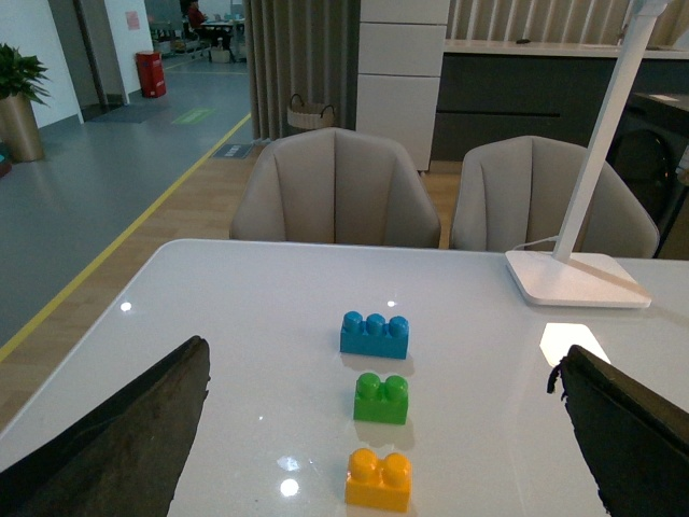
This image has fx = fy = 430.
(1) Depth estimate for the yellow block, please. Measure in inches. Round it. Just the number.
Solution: 16
